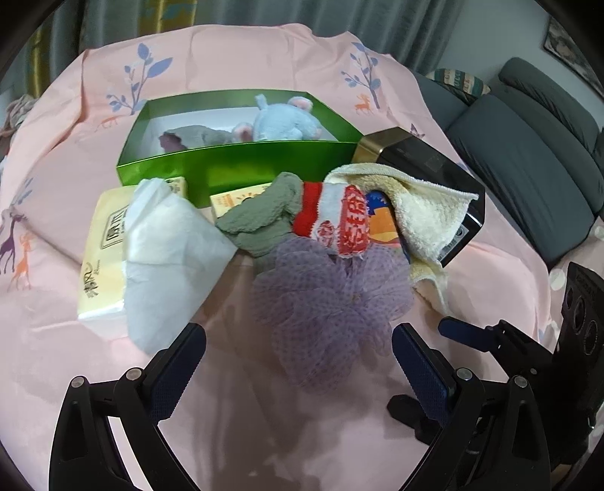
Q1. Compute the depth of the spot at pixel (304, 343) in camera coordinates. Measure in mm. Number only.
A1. 124

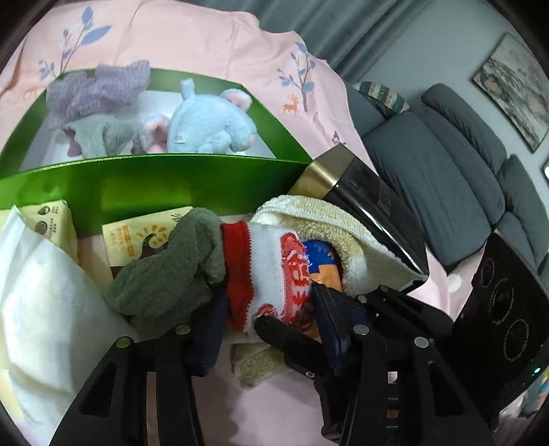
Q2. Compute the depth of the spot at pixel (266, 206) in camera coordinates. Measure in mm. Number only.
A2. 148

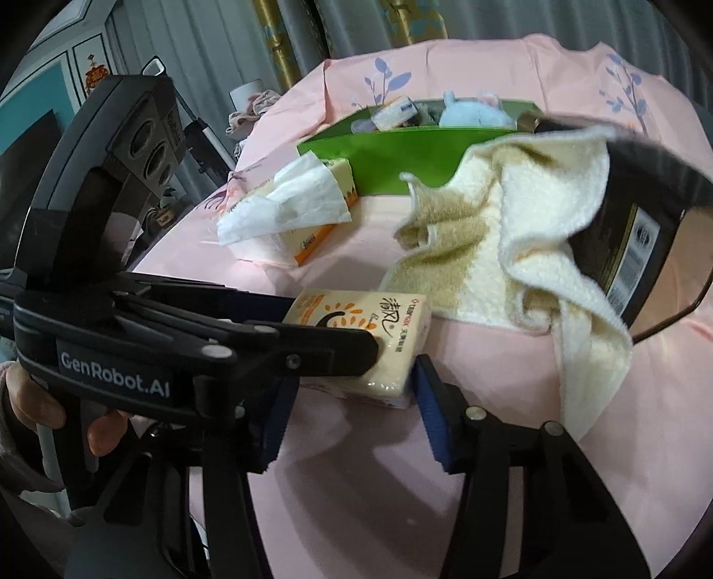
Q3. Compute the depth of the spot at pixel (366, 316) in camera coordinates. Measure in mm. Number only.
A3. 124

